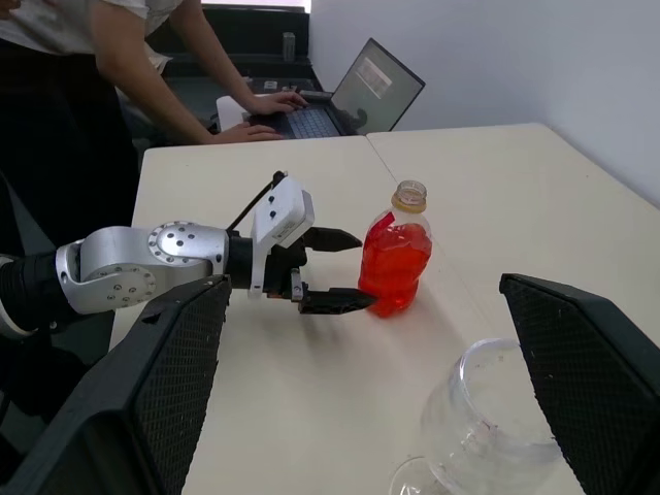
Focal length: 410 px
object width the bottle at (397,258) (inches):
2.6
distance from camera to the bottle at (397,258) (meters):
0.385
